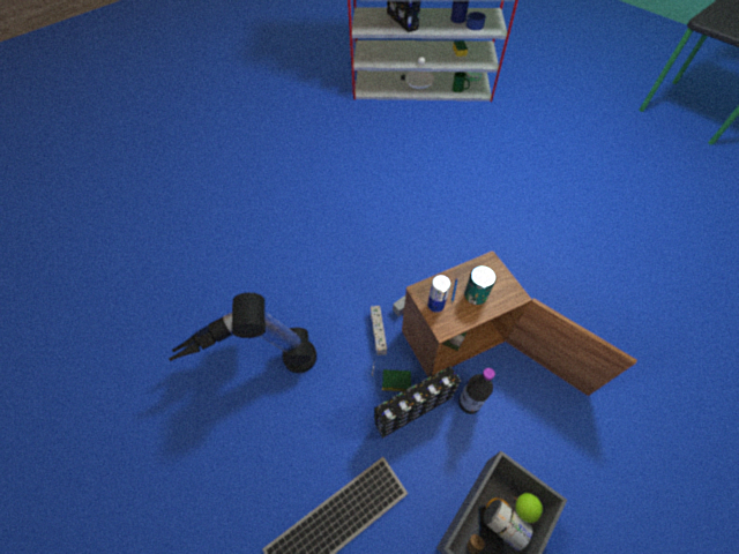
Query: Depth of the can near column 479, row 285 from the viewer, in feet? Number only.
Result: 3.8
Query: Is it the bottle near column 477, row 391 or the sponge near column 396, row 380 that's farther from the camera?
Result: sponge
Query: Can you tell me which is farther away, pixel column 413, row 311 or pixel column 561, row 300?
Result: pixel column 561, row 300
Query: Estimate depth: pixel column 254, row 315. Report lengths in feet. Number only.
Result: 3.8
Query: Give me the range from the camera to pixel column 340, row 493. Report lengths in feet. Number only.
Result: 4.1
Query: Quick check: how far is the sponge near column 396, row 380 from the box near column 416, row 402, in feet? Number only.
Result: 0.7
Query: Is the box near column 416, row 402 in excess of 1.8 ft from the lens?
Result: Yes
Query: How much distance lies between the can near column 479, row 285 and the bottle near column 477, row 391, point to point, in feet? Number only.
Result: 1.1
